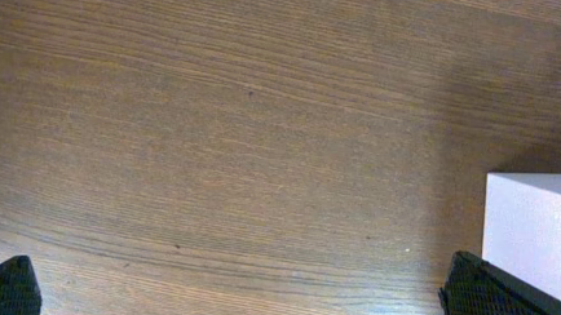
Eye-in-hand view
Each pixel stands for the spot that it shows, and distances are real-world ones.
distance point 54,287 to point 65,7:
24.0 centimetres
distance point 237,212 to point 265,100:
9.9 centimetres
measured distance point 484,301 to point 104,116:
32.3 centimetres
